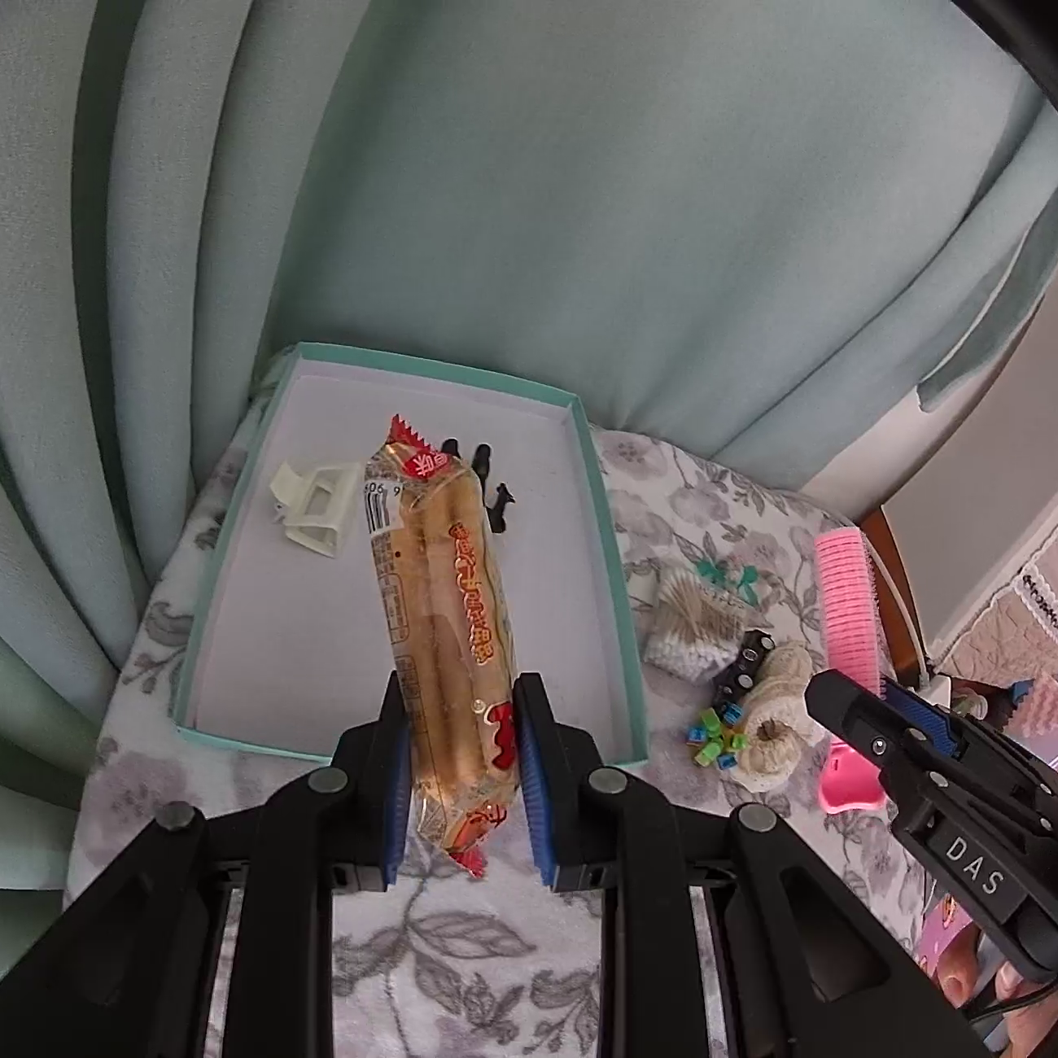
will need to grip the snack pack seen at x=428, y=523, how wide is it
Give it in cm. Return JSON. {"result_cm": 2.6}
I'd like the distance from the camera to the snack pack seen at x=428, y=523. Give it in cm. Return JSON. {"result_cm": 11.0}
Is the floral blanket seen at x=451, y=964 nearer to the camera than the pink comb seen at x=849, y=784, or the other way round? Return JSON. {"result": "pink comb"}
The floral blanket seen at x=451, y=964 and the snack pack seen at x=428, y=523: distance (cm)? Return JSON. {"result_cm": 20.9}
